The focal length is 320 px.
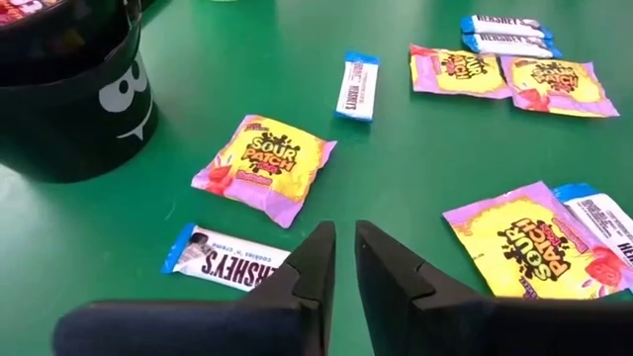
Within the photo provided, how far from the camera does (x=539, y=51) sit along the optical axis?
1.042ft

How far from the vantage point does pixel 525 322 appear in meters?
0.035

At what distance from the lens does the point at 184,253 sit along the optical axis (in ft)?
0.626

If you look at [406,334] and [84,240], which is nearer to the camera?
[406,334]

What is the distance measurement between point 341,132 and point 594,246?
184 mm

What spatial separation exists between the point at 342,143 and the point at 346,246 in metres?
0.086

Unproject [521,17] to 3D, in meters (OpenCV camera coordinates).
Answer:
(0.235, -0.189, 0.366)

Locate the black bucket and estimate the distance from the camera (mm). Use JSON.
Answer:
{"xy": [68, 109], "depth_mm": 178}

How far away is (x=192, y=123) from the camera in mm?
263

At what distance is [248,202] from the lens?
21.0 centimetres

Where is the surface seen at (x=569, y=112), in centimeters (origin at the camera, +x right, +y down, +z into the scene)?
(21.3, -5.8, 26.9)

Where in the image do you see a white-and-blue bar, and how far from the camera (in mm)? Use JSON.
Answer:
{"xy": [227, 262], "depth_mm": 187}

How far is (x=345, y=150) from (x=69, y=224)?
19.6cm

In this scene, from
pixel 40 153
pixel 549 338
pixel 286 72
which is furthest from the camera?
pixel 286 72

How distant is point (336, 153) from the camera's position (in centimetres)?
24.7

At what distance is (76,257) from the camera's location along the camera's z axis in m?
0.196

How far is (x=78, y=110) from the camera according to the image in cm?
18.3

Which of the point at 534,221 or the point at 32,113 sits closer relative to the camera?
the point at 32,113

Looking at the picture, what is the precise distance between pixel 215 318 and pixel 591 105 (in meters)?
0.353
